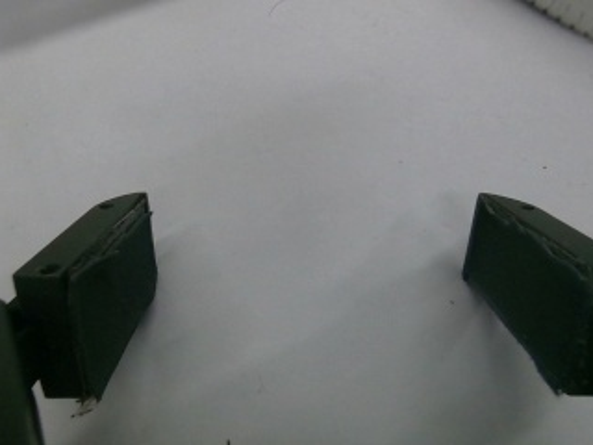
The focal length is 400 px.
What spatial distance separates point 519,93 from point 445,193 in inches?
1.97

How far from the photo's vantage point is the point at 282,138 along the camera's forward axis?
12.4 cm

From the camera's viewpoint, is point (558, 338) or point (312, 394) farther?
point (312, 394)

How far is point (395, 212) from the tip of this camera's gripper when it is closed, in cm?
2.4

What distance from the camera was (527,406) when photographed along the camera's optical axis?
0.095 m

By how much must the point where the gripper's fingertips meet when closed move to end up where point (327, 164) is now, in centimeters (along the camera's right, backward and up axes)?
(0.3, -0.7, 2.5)

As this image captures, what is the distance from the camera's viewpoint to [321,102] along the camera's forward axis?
0.131 m

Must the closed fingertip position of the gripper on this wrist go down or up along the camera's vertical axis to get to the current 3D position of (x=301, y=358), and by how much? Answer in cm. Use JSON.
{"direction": "down", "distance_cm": 2.5}

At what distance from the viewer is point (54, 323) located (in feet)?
0.196

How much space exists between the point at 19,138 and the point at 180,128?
49 mm

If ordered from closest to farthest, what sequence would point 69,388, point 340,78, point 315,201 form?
point 69,388 → point 315,201 → point 340,78

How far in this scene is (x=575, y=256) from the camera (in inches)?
2.67

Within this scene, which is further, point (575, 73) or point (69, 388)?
point (575, 73)

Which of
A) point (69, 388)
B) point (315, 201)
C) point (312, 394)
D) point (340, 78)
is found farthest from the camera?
point (340, 78)

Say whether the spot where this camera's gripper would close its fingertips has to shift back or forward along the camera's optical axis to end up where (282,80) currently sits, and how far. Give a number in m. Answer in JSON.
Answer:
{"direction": "forward", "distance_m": 0.020}

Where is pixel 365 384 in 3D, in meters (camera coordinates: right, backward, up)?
(0.016, -0.095, -0.038)

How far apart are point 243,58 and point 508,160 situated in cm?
9.2

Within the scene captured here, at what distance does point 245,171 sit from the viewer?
0.119 m

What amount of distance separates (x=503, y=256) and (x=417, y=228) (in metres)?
0.032

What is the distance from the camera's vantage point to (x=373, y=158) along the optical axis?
0.401 feet

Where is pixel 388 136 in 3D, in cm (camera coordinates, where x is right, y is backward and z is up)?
(2.8, -12.6, 2.7)

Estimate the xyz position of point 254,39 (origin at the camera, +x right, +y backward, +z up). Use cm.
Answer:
(-1.5, -14.2, 6.5)

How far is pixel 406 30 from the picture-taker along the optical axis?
14.7 cm

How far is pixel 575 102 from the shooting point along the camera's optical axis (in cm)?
13.5

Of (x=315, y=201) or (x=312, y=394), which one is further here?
(x=315, y=201)

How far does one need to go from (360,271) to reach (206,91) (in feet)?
0.251

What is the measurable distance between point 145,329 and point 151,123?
6.4 centimetres
